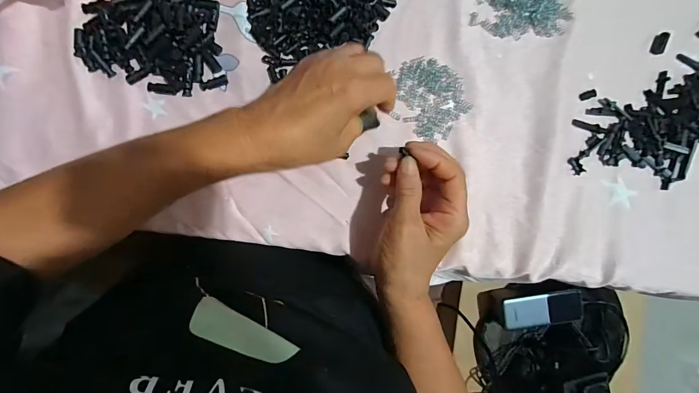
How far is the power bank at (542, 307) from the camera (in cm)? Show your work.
Opposite edges: (503, 316), (582, 303)
Actual size: about 13.0 cm
Size in the image = sqrt((582 - 503)^2 + (316 - 303)^2) = 80 px
Focal length: about 360 px
Distance from the camera = focal length * actual size / size in the image = 360 * 13.0 / 80 = 58.5 cm
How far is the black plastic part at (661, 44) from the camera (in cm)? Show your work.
Opposite edges: (664, 31), (655, 55)
Actual size: about 2.6 cm
Size in the image = sqrt((664 - 655)^2 + (55 - 31)^2) = 26 px
Distance from the camera = focal length * actual size / size in the image = 360 * 2.6 / 26 = 36.0 cm
